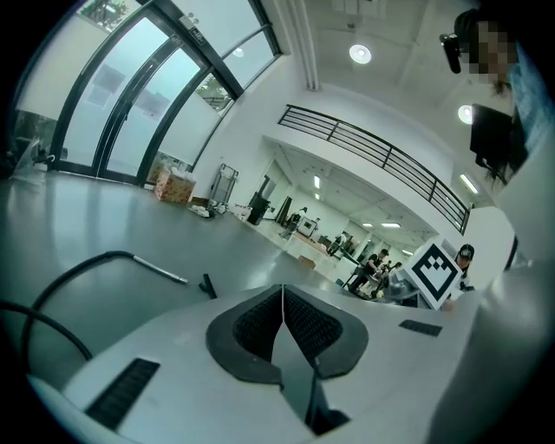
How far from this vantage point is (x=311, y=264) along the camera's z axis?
313.7cm

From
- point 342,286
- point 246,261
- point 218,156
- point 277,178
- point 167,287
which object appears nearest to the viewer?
point 167,287

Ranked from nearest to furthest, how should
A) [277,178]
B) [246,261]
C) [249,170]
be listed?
[246,261]
[249,170]
[277,178]

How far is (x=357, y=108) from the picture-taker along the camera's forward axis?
103.63 inches

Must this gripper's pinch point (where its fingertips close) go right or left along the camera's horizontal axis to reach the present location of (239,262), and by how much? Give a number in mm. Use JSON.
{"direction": "left", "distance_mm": 527}

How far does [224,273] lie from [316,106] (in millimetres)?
4503

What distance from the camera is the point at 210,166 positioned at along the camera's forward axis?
2.50 m

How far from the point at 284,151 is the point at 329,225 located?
4.38m

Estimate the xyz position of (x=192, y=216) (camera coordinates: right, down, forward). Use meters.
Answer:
(-1.487, -0.101, 1.980)

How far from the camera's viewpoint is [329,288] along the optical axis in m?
2.25

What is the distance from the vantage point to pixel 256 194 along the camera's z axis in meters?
4.91

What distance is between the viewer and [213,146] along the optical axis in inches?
90.08

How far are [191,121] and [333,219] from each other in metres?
6.81

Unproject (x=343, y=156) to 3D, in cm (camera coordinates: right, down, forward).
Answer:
(141.5, -147.1, 259.4)

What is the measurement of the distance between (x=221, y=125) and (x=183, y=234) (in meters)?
2.31

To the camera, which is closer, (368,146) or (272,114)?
(368,146)

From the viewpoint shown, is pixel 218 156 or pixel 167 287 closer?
pixel 167 287

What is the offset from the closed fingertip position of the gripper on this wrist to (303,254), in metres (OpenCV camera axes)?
(0.595, 0.770, 3.171)

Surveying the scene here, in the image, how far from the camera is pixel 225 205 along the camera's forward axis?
322.3cm

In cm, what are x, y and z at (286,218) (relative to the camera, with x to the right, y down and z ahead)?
(35.9, -24.3, 745.7)

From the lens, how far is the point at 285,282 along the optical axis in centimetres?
173.1

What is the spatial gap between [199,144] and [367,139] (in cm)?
382.5

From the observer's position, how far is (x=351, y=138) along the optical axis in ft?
8.81

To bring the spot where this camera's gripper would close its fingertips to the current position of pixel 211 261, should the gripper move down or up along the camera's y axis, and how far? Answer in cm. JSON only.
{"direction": "down", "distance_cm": 37.0}

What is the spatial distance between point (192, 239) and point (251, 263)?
2.710 feet

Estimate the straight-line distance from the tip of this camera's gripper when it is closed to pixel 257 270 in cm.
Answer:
167.8
